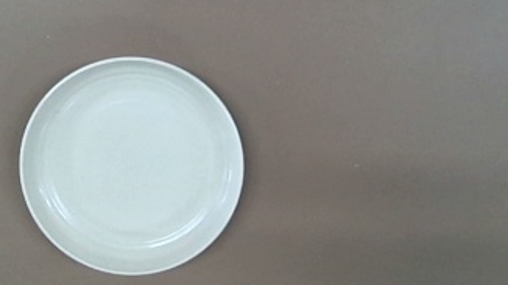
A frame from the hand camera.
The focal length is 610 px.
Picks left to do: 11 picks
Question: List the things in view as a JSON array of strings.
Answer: ["white plate", "brownish-grey surface"]

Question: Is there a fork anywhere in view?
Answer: No, no fork.

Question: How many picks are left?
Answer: 11 picks

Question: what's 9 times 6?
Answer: 54

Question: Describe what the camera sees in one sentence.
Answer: An empty, round, off-white plate sits on the left side of a plain brownish-grey surface.

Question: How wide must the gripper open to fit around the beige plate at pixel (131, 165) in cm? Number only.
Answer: 20.0

